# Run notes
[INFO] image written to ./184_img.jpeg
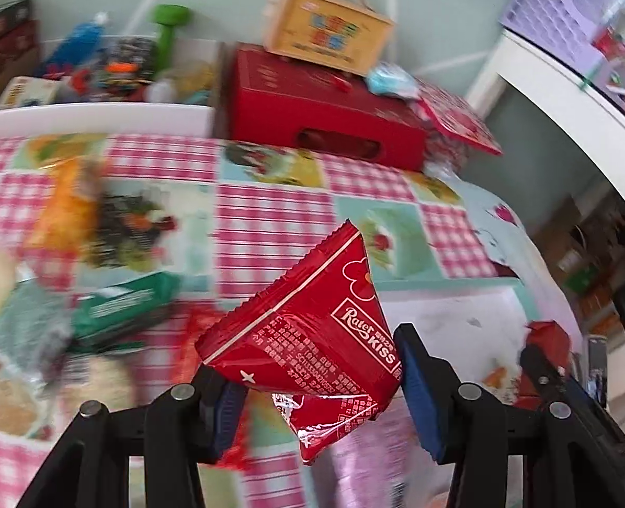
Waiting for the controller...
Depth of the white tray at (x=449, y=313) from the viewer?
~305mm
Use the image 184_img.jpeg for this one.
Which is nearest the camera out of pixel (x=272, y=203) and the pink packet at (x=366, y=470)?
the pink packet at (x=366, y=470)
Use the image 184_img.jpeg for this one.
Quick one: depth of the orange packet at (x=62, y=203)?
~192mm
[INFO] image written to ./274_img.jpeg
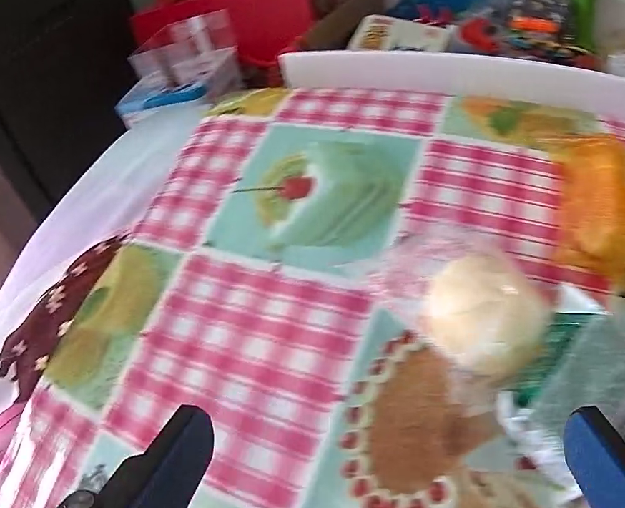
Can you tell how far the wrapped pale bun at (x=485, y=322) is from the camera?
~160mm
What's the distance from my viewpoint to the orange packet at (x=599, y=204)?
~183mm
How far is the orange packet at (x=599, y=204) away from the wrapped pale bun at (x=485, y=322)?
~94mm
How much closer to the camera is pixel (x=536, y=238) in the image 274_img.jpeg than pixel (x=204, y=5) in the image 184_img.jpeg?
224mm
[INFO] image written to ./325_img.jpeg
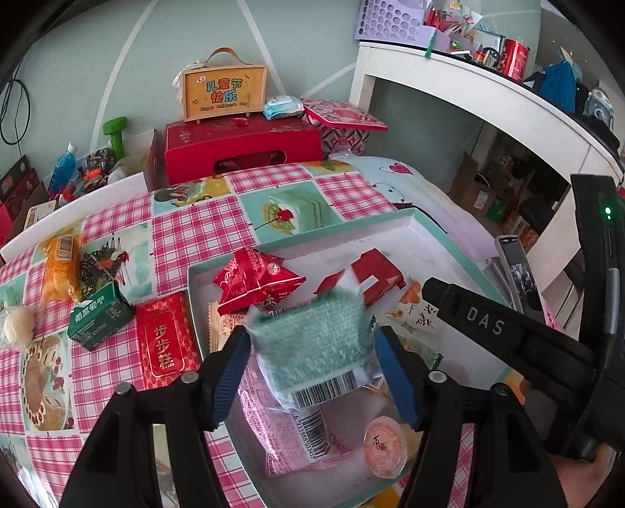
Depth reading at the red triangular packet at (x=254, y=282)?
~180mm
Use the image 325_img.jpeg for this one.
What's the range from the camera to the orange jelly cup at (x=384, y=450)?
~123mm
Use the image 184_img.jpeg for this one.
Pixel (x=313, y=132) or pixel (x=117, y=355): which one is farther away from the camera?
pixel (x=313, y=132)
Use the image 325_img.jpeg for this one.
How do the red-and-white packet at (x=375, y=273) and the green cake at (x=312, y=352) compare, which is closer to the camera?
the green cake
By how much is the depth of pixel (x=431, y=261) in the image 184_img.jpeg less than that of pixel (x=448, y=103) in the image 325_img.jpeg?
491mm
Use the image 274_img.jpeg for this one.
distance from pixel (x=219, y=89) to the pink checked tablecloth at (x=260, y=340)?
~391mm
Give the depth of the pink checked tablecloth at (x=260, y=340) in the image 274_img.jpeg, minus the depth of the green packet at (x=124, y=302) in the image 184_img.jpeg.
52mm
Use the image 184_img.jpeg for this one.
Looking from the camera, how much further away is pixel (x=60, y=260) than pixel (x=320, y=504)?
~39mm
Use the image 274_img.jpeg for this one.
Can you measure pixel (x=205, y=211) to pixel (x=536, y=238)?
~214mm
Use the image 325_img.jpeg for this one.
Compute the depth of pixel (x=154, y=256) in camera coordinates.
~239mm
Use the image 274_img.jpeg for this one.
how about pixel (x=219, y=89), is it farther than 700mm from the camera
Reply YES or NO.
NO
